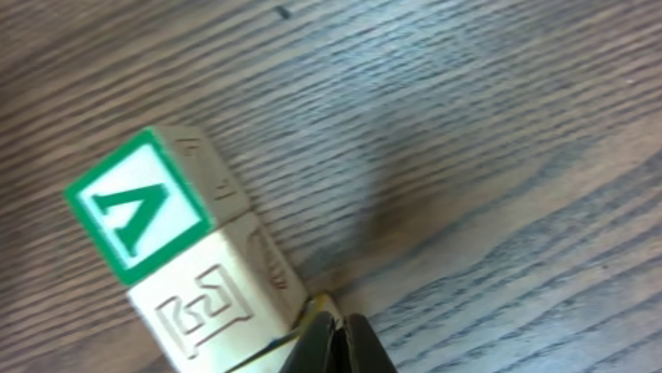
**Let me know the depth of point (207, 6).**
It's 13.9 cm away.

**Guess how far point (634, 319) is from the lens.**
The camera is 13.4 cm from point (634, 319).

**What's the depth to point (387, 186)?**
Roughly 13.8 cm from the viewpoint.

